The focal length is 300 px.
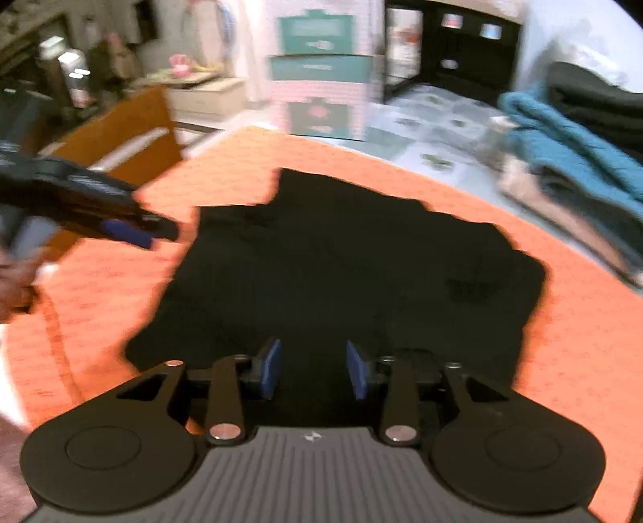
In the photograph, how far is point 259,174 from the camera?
41.5 centimetres

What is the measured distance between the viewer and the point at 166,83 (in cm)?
240.0

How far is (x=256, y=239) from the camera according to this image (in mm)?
306

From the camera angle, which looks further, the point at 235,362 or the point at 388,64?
the point at 388,64

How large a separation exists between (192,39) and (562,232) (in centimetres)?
342.0

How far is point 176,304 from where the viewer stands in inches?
10.08

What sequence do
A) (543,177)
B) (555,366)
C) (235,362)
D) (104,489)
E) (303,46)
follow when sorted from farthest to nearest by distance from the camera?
1. (303,46)
2. (543,177)
3. (555,366)
4. (235,362)
5. (104,489)

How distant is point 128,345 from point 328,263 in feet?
0.68

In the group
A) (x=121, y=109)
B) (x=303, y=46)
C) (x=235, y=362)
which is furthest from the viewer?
(x=121, y=109)

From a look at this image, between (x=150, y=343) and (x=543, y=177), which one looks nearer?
(x=150, y=343)

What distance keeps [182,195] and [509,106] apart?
1.607ft

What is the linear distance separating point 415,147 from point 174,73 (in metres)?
2.98

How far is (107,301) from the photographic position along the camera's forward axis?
0.956ft

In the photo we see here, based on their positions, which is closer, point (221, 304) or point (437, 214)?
point (221, 304)

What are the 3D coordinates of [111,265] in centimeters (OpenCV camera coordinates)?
(-26.4, -1.1, 32.5)

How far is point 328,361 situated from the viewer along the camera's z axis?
0.23 m

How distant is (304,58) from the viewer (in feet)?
1.21

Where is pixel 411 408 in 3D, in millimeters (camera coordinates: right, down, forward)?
(23, 32, 64)

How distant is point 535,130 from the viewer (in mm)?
287

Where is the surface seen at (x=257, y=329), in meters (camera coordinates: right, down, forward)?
(-0.048, 0.047, 0.247)

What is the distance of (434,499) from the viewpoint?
3.6 cm

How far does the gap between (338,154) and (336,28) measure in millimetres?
203

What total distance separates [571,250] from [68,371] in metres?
0.65
